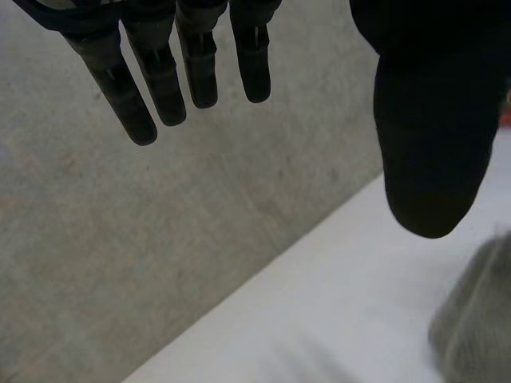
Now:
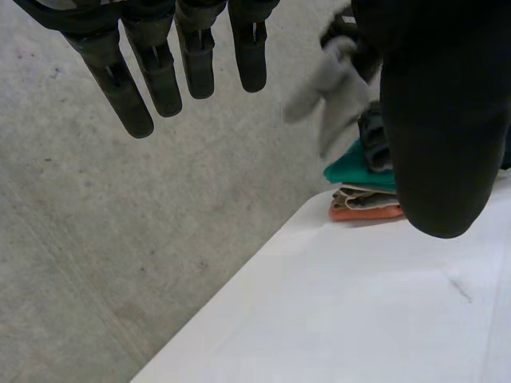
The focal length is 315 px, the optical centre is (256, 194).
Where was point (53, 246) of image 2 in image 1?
[210, 147]
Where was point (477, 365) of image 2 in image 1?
out of view
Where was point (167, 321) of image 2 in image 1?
[300, 220]
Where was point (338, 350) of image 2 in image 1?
[483, 234]
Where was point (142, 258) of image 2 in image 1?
[279, 163]
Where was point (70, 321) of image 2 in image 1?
[225, 208]
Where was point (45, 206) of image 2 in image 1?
[203, 113]
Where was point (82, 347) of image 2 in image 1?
[234, 229]
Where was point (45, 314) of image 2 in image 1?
[208, 200]
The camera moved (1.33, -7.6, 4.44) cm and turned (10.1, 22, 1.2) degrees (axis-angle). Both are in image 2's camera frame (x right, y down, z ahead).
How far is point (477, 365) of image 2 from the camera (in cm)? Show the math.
Match in image 1: out of view, so can't triangulate
Depth ≈ 27.8 cm
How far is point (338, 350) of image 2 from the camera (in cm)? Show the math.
Match in image 1: (483, 234)
Lens distortion: small
Corrected for the turn = (483, 234) rotated by (-10.1, -22, -1.2) degrees = (339, 278)
Parallax in y = 278 − 350 = -72 px
Pixels from centre = 278 − 194 = 84 px
Depth = (focal length × move down − pixels from centre × move ahead) ÷ parallax = (315 × (-7.6) − 84 × 4.44) ÷ (-72) = (-2394 − 372.96) ÷ (-72) = -2766.96 ÷ (-72) = 38.4 cm
